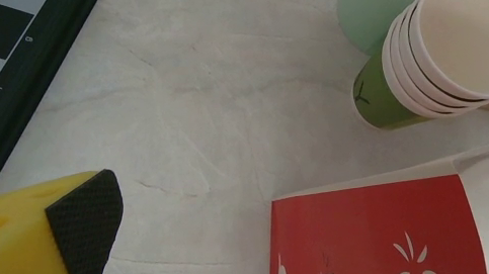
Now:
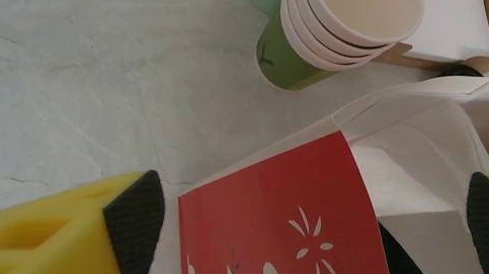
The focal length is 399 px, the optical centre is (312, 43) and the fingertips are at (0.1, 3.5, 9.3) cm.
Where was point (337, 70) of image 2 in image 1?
[434, 117]
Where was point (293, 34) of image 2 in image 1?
[393, 79]
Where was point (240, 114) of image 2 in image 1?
[333, 147]
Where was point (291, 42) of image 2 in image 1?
[390, 86]
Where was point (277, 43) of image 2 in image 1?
[376, 84]
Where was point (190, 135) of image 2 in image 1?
[286, 162]
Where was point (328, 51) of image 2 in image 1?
[427, 98]
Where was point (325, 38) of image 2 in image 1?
[425, 87]
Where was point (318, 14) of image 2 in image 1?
[421, 64]
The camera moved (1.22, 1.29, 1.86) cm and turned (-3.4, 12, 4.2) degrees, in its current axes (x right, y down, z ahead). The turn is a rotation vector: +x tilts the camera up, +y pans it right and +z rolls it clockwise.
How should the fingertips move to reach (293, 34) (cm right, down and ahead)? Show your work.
Match in image 1: (393, 79)
Lens distortion: small
Corrected for the turn = (393, 79) rotated by (3.4, -12, -4.2) degrees = (310, 52)
Shift in y = 52 - 34 = 18 px
Pixels from centre = 52 - 43 = 9 px
Depth = (focal length · move down - pixels from centre · move ahead) / shift = (399 · 1.29 - 9 · 1.86) / 18 = (514.71 - 16.74) / 18 = 497.97 / 18 = 27.7 cm
Right of the camera = (x - centre x) · depth / focal length = (293 - 312) · 27.7 / 399 = -1.3 cm
Down from the camera = (y - centre y) · depth / focal length = (34 - 43) · 27.7 / 399 = -0.6 cm
Offset = (right, down, depth) - fingertips = (-1.3, -0.6, 27.7) - (0.1, 3.5, 9.3) = (-1.4, -4.1, 18.4) cm
Between the fingers? no
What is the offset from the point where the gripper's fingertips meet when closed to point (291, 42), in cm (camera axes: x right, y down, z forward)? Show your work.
Match in image 1: (390, 86)
Lens distortion: small
Corrected for the turn = (390, 86) rotated by (3.4, -12, -4.2) degrees = (307, 59)
Shift in y = 59 - 42 = 17 px
Pixels from centre = 59 - 43 = 16 px
Depth = (focal length · move down - pixels from centre · move ahead) / shift = (399 · 1.29 - 16 · 1.86) / 17 = (514.71 - 29.76) / 17 = 484.95 / 17 = 28.5 cm
Right of the camera = (x - centre x) · depth / focal length = (291 - 312) · 28.5 / 399 = -1.5 cm
Down from the camera = (y - centre y) · depth / focal length = (42 - 43) · 28.5 / 399 = -0.1 cm
Offset = (right, down, depth) - fingertips = (-1.5, -0.1, 28.5) - (0.1, 3.5, 9.3) = (-1.6, -3.6, 19.2) cm
Between the fingers? no
